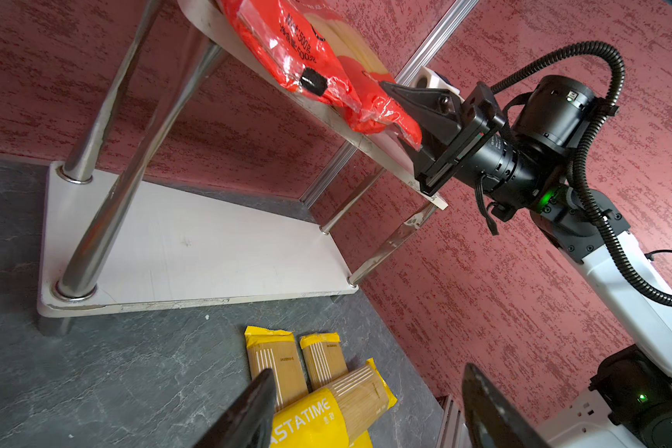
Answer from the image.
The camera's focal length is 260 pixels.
Q: What would it take, sideways and vertically, for the arm to point at the red spaghetti pack at (316, 55)?
A: left by 32 mm; up by 107 mm
Q: how far till the fingertips are even with the red spaghetti pack at (316, 55)
A: 140 mm
